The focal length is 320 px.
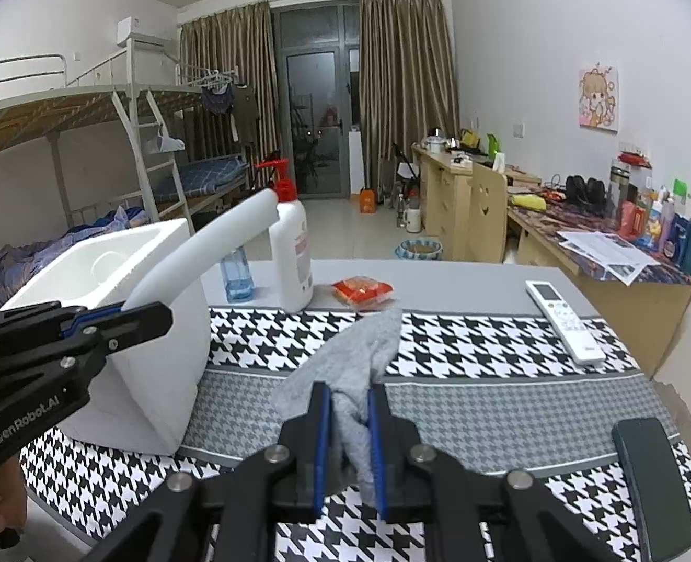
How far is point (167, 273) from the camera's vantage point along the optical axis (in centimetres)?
14.9

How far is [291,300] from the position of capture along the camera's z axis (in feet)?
1.379

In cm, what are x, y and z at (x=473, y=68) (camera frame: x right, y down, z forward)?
(124.0, -213.4, 248.6)

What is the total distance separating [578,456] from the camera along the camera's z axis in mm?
201

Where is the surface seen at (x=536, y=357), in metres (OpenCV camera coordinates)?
(0.227, 0.086, 0.325)

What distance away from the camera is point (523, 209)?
90.5 centimetres

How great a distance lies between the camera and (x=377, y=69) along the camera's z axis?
10.127ft

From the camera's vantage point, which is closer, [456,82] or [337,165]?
[456,82]

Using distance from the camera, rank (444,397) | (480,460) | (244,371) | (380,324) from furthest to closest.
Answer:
(244,371) > (444,397) > (480,460) > (380,324)

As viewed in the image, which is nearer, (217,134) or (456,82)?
(456,82)

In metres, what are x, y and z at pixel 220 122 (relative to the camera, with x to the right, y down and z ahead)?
(-1.533, -2.000, 3.428)

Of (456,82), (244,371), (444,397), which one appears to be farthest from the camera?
(456,82)

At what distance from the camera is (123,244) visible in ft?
0.973

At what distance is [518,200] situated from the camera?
0.922m

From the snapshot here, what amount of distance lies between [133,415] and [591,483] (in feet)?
1.286

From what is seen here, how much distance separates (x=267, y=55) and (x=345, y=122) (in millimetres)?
1309

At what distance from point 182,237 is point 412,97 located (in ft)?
12.152

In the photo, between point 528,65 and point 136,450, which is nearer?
point 136,450

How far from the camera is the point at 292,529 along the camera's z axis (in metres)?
0.177

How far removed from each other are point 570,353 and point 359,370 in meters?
0.345

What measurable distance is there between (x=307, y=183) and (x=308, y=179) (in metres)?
0.059

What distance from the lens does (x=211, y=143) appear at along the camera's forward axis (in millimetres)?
3564
